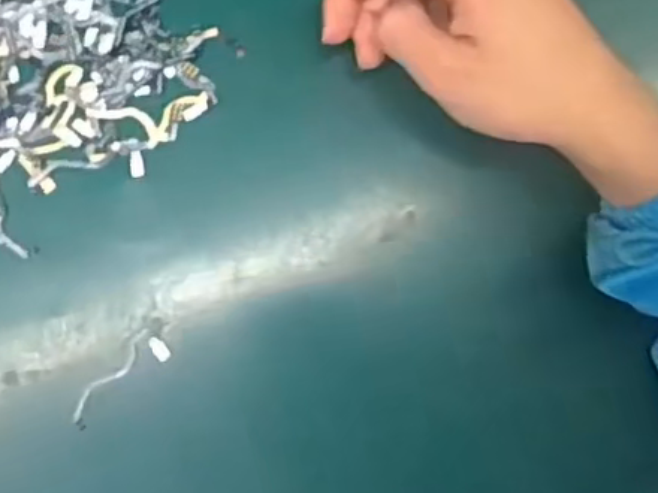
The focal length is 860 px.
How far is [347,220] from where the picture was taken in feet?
1.31

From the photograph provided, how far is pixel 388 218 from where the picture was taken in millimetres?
402

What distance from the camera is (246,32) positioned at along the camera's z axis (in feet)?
1.31

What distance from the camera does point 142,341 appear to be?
386 mm

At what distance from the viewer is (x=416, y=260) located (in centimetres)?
40.6

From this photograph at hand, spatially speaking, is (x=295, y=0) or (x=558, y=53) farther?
(x=295, y=0)

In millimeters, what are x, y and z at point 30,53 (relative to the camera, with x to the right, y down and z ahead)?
(-136, -88, 385)

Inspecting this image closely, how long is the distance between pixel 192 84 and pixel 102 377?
5.51 inches

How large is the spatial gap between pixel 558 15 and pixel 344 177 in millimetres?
116

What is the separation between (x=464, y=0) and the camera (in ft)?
1.12

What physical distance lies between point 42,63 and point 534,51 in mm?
216

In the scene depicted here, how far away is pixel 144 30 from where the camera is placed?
392 millimetres

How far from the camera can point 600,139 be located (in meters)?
0.35

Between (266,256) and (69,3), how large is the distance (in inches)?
5.76

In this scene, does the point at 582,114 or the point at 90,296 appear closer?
the point at 582,114

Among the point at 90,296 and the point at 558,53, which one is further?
the point at 90,296

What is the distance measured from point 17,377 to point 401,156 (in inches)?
7.96

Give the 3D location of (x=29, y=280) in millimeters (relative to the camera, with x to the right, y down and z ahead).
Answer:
(-136, 15, 384)

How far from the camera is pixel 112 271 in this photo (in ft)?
1.27

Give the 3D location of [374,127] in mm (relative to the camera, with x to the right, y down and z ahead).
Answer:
(21, -55, 401)

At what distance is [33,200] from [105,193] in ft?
0.11
